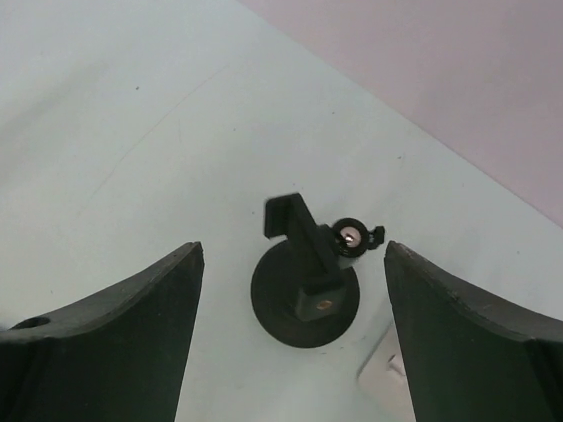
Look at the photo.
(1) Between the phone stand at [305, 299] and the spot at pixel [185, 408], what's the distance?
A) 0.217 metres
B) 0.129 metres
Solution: A) 0.217 metres
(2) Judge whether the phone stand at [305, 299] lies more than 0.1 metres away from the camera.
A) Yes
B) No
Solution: A) Yes
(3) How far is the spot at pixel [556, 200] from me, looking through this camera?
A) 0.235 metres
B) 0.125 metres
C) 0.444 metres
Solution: C) 0.444 metres
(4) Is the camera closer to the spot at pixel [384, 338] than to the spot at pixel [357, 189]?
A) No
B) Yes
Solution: B) Yes
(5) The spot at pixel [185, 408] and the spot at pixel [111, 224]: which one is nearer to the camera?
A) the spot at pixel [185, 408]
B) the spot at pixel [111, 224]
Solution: A) the spot at pixel [185, 408]
